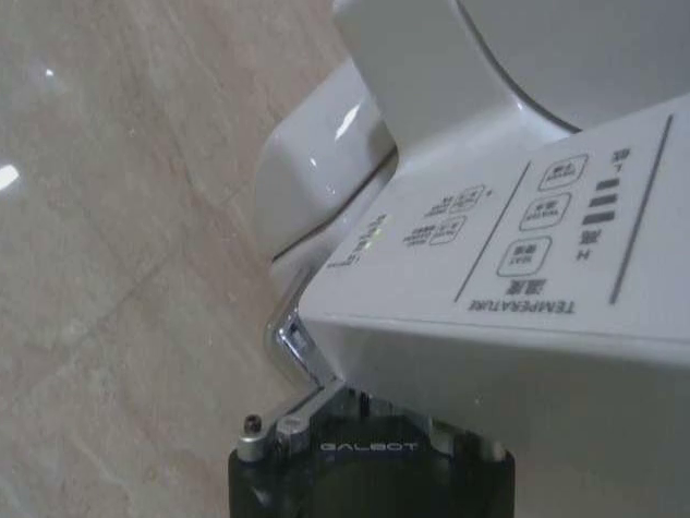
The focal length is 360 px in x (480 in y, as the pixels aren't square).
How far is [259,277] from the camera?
1.804 feet

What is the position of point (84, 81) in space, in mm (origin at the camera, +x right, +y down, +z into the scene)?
(-353, -180, 475)

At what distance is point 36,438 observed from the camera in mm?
403

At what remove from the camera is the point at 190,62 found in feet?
1.815

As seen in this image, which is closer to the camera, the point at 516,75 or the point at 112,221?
the point at 516,75

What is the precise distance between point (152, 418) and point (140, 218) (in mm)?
203

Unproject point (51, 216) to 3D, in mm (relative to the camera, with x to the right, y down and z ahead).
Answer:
(-366, -40, 437)

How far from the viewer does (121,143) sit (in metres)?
0.489

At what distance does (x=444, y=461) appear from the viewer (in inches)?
4.73

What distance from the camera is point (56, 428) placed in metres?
0.413

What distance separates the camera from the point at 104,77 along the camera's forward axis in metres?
0.489

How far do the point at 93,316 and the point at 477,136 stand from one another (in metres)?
0.487

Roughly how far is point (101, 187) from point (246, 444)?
466mm

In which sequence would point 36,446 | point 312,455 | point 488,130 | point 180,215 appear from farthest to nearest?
point 180,215
point 36,446
point 488,130
point 312,455

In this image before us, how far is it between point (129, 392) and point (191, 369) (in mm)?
76

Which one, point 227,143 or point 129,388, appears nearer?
point 129,388

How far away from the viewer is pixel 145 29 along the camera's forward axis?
52.2 cm
